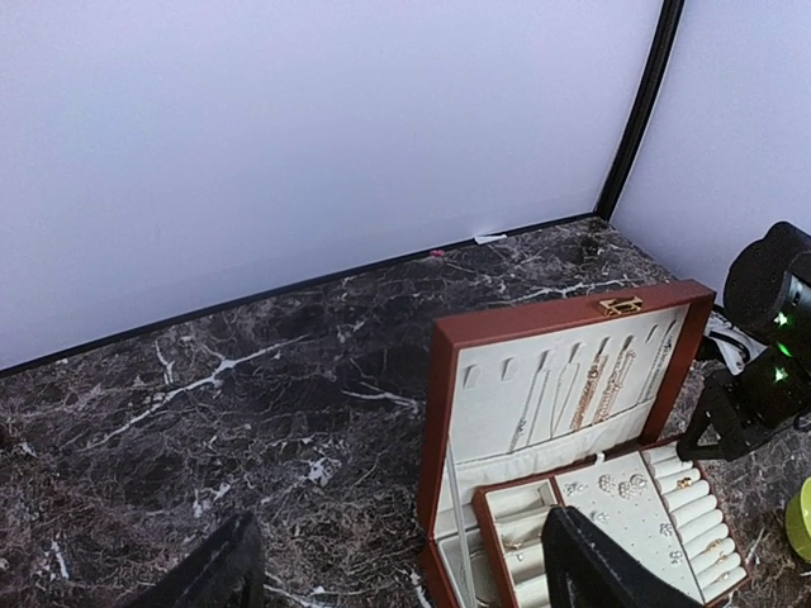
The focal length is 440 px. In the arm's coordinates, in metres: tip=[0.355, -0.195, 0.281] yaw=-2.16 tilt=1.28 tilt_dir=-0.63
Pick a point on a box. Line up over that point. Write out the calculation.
Box: pixel (545, 386)
Going straight down, the gripper lands: below the picture
Gap right in the picture: about 0.109 m
Gap up in the picture: about 0.137 m
Picture right, in the arm's axes = (cos(yaw), sin(yaw)) = (cos(-2.16), sin(-2.16)) = (-0.556, -0.831)
Picture up, in the arm's axes = (-sin(yaw), cos(yaw)) = (0.831, -0.556)
Move = gap right * picture right + gap up * picture up = 0.109 * (-0.556, -0.831) + 0.137 * (0.831, -0.556) = (0.053, -0.167) m
New position = tip + move = (0.355, -0.195) + (0.053, -0.167) = (0.408, -0.362) m
Length of the move = sqrt(0.053^2 + (-0.167)^2) = 0.175 m
Lined up already (within 0.02 m)? 0.175 >= 0.02, so no
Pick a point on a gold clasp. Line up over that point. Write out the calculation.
Gold clasp: pixel (617, 307)
Going straight down, the gripper lands: below the picture
Gap right in the picture: about 0.141 m
Gap up in the picture: about 0.149 m
Picture right, in the arm's axes = (cos(yaw), sin(yaw)) = (cos(-2.16), sin(-2.16)) = (-0.556, -0.831)
Picture up, in the arm's axes = (-sin(yaw), cos(yaw)) = (0.831, -0.556)
Move = gap right * picture right + gap up * picture up = 0.141 * (-0.556, -0.831) + 0.149 * (0.831, -0.556) = (0.045, -0.200) m
New position = tip + move = (0.355, -0.195) + (0.045, -0.200) = (0.400, -0.395) m
Length of the move = sqrt(0.045^2 + (-0.200)^2) = 0.205 m
Lined up already (within 0.02 m)? 0.205 >= 0.02, so no
